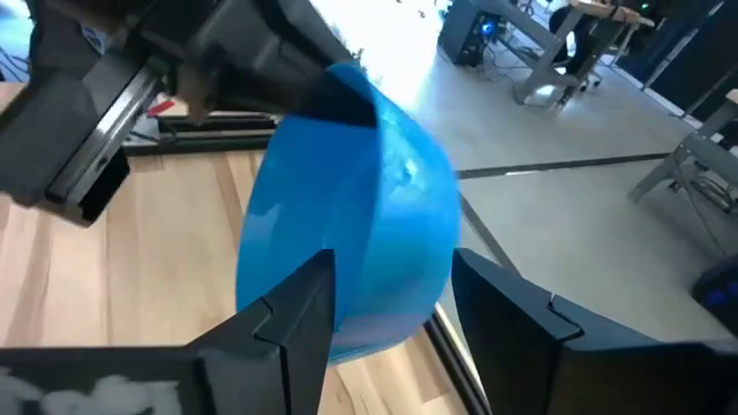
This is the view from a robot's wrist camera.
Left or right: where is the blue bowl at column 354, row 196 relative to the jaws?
left
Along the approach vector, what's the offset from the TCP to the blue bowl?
3.0 inches
